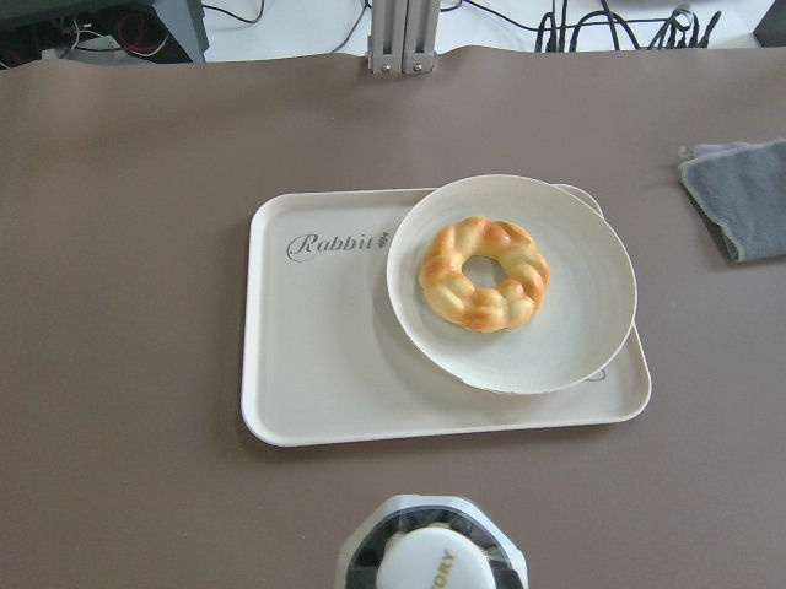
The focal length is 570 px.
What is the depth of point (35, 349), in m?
0.436
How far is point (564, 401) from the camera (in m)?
0.435
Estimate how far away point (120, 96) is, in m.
0.559
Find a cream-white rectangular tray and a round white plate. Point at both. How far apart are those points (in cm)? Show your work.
Cream-white rectangular tray: pixel (334, 373), depth ~ 43.8 cm
Round white plate: pixel (582, 324), depth ~ 46.1 cm
Difference in the image plane ~ 20.1 cm
Depth difference = 46.1 - 43.8 = 2.3 cm
Total distance = sqrt(difference in the image plane**2 + depth difference**2) = sqrt(20.1**2 + 2.3**2) = 20.2 cm
